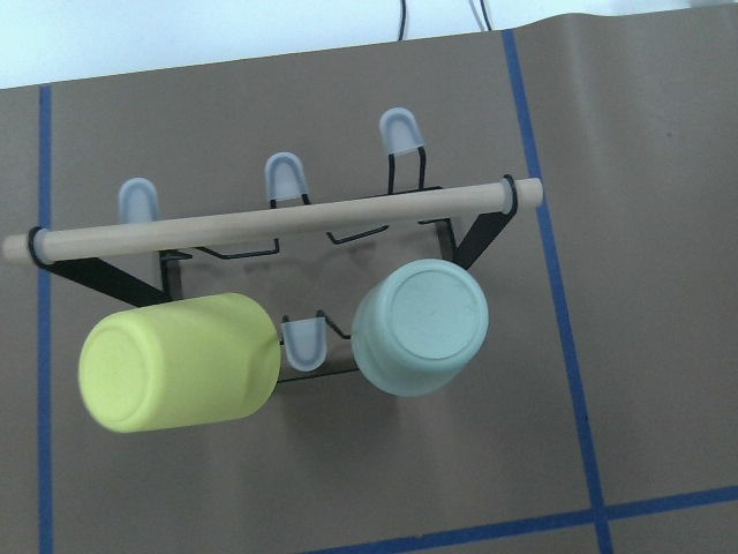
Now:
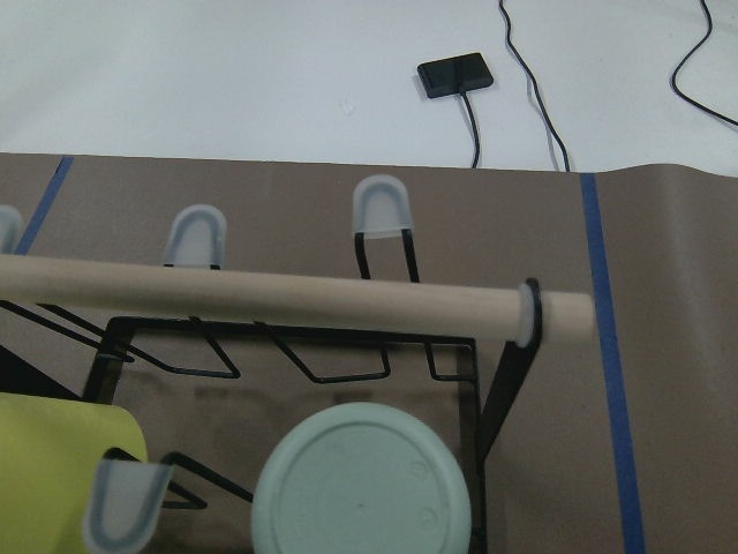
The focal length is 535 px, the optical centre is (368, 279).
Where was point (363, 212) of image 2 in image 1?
[389, 138]
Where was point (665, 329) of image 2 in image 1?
[573, 154]
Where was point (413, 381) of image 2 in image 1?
[404, 228]
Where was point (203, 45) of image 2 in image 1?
out of view
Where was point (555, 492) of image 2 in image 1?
[510, 281]
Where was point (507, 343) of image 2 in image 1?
[494, 210]
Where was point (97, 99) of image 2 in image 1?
[7, 1]
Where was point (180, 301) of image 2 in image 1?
[308, 226]
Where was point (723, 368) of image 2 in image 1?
[612, 176]
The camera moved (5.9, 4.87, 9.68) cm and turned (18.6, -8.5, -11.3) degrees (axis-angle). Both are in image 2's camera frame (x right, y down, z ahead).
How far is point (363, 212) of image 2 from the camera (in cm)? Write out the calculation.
In image 1: (389, 138)
Lens distortion: small
With the camera's turn undone = (389, 138) rotated by (-18.6, 8.5, 11.3) degrees = (478, 328)
Shift in y = 328 - 212 = 116 px
Pixels from centre = 328 - 279 = 49 px
Depth = (focal length * move down - pixels from centre * move ahead) / shift = (535 * 4.87 - 49 * 9.68) / 116 = (2605.45 - 474.32) / 116 = 2131.13 / 116 = 18.4 cm
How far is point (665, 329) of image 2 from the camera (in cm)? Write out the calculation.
In image 1: (573, 154)
Lens distortion: small
With the camera's turn undone = (573, 154) rotated by (-18.6, 8.5, 11.3) degrees = (672, 380)
Shift in y = 380 - 329 = 51 px
Pixels from centre = 380 - 279 = 101 px
Depth = (focal length * move down - pixels from centre * move ahead) / shift = (535 * 4.87 - 101 * 9.68) / 51 = (2605.45 - 977.68) / 51 = 1627.77 / 51 = 31.9 cm
